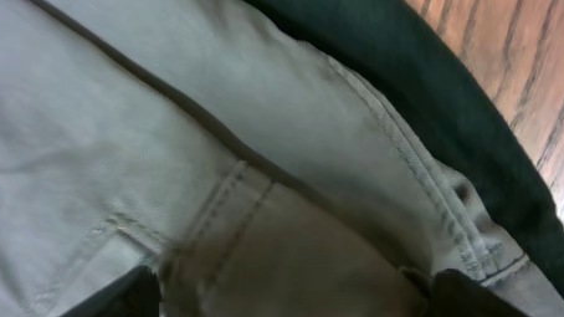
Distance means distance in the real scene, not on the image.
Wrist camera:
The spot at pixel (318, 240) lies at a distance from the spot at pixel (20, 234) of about 3 in.
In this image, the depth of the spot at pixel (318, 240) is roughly 4 in.
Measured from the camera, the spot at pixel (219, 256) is 4 in away.
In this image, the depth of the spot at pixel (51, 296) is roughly 4 in.
